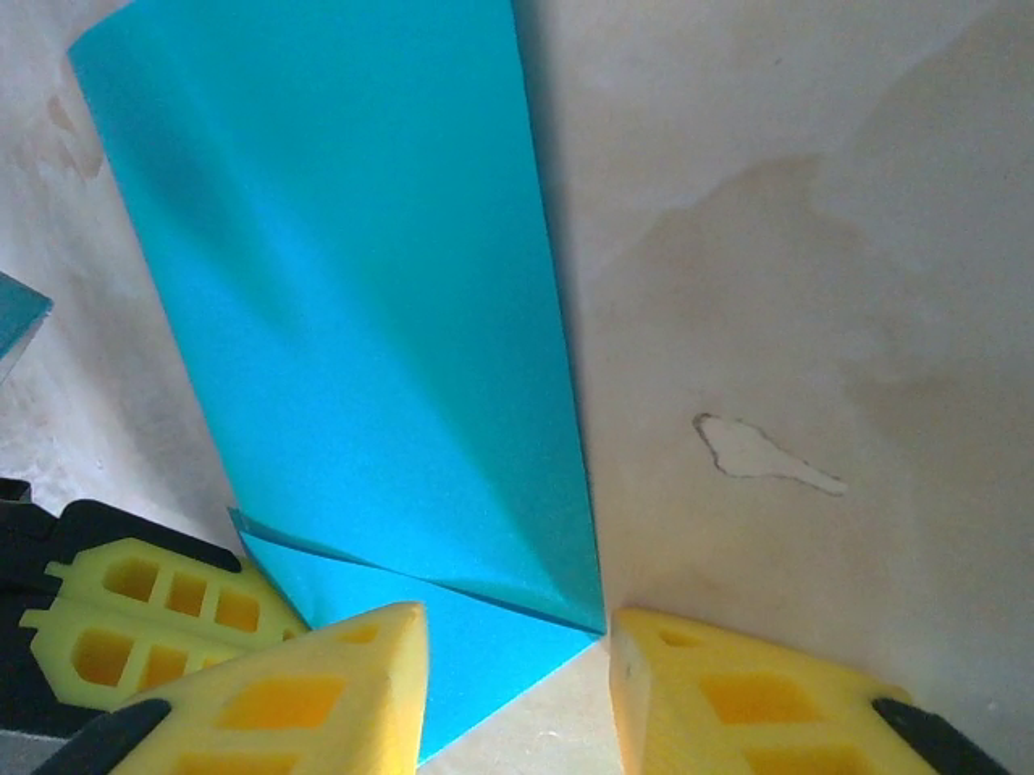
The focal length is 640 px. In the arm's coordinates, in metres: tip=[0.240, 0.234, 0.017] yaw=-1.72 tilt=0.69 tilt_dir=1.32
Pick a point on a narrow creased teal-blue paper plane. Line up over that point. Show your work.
Narrow creased teal-blue paper plane: at (320, 157)
Spot straight below the gripper: (550, 609)
Error right in the picture ≈ -0.044 m
Error up in the picture ≈ 0.066 m
Picture right, in the arm's axes = (cos(yaw), sin(yaw)) = (cos(-1.72), sin(-1.72)) = (-0.149, -0.989)
Picture up, in the arm's axes = (-sin(yaw), cos(yaw)) = (0.989, -0.149)
Move = error right × picture right + error up × picture up = -0.044 × (-0.149, -0.989) + 0.066 × (0.989, -0.149) = (0.072, 0.034) m
New position = tip + move = (0.240, 0.234) + (0.072, 0.034) = (0.312, 0.268) m
Distance to move = √(0.072² + 0.034²) = 0.080 m
Lined up before moving (within 0.02 m)? 0.080 ≥ 0.02, so no
